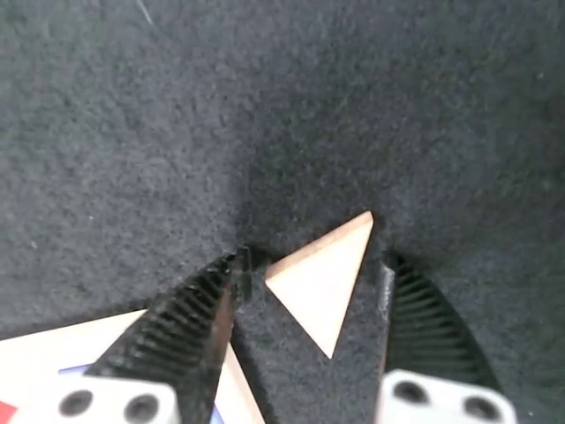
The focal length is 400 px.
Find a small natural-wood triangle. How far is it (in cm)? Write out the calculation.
Location: (324, 279)
Opposite edges: (276, 262), (353, 286)
Span in pixels = √((353 − 276)² + (286 − 262)²) = 81 px
Actual span ≈ 2.4 cm
Distance from the camera = focal length × actual span / span in pixels = 400 × 2.4 / 81 = 11.9 cm
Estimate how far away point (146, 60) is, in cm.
9.3
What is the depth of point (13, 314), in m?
0.126
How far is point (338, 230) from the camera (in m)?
0.109
